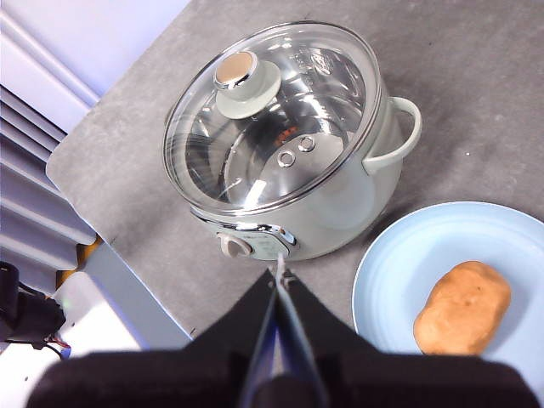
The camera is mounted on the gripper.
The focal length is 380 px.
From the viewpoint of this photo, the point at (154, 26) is 138.2 centimetres away.
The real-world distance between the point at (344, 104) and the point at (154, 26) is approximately 119.5 centimetres.
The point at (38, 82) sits 124.9 centimetres from the camera.
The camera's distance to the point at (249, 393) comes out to 7.5 centimetres.
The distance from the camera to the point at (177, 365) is 5.5 centimetres.
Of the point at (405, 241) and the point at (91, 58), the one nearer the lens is the point at (405, 241).
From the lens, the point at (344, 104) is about 44.2 centimetres away.
